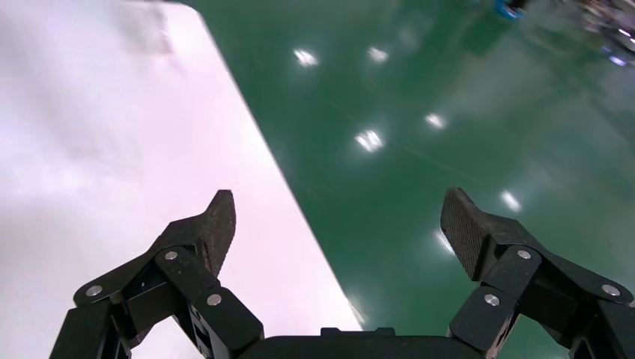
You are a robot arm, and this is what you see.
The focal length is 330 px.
> Need the closer of pixel x=120, y=43 and pixel x=24, y=93 to the camera.
pixel x=24, y=93
> For this image, determine the depth of pixel x=140, y=247.
Roughly 51.6 cm.
> Any idea how far pixel x=314, y=256 is from pixel x=61, y=230?
Roughly 40.7 cm in a straight line.
